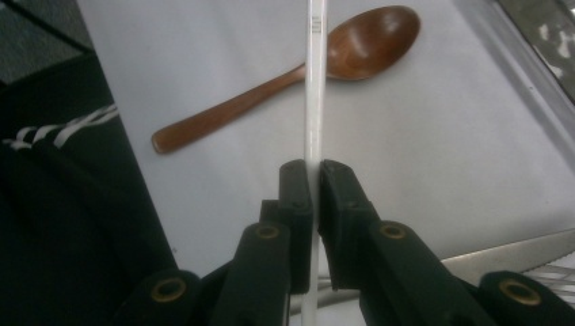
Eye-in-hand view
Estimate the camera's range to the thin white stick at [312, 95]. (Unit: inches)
3.3

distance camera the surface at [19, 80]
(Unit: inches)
13.0

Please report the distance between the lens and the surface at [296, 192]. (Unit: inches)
3.1

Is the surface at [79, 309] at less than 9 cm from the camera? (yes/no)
No.

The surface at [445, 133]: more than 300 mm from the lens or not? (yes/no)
No.

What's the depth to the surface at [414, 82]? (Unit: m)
0.191

